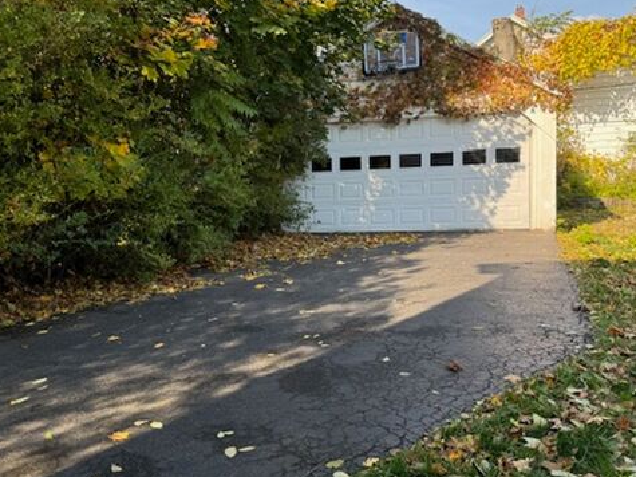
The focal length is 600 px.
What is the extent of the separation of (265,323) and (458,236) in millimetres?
6181

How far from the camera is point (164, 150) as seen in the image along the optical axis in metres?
7.29

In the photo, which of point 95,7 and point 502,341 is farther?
point 95,7

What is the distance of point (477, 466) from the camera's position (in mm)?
2498

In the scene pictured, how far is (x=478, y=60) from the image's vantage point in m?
11.0

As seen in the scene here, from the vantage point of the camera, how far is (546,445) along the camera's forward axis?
8.72 feet

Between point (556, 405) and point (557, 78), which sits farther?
point (557, 78)

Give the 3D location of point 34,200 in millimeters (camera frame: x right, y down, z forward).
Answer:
(-2524, -338, 5399)

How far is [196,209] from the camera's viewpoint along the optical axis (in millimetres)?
8220

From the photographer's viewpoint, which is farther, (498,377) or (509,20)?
(509,20)

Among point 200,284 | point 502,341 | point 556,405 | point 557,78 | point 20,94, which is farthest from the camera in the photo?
point 557,78

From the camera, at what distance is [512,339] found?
14.4 ft

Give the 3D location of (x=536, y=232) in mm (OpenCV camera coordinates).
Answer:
(3852, -105, 10525)

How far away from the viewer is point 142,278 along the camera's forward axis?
718 centimetres

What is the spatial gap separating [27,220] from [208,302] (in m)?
1.86

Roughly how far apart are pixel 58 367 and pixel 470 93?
8.90 meters

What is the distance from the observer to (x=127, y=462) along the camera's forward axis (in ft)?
9.17

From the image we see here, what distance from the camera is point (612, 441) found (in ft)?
8.68

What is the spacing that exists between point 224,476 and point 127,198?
4695 mm

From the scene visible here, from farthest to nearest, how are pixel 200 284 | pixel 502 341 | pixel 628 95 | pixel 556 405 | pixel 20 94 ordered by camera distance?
pixel 628 95
pixel 200 284
pixel 20 94
pixel 502 341
pixel 556 405

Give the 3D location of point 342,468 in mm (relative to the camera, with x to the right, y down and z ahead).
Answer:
(107, 1011, 2627)

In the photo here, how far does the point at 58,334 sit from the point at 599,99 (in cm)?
1433

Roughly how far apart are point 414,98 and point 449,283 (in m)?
5.78
